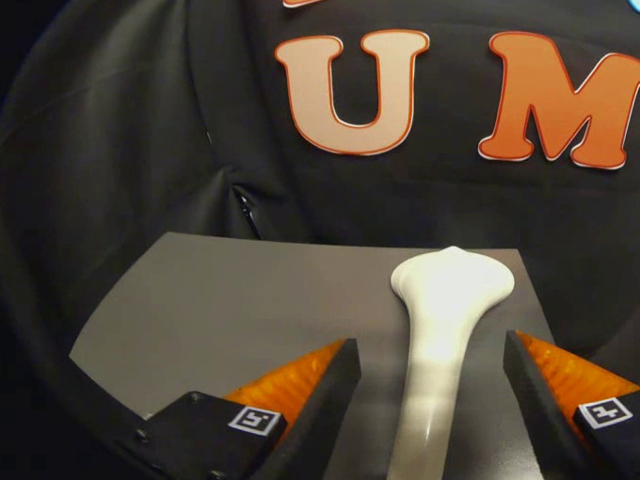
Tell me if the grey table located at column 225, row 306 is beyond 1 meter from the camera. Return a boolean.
False
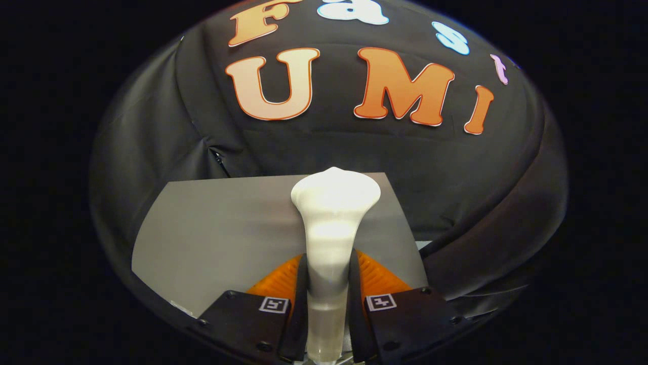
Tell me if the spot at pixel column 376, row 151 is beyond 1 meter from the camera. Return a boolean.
False
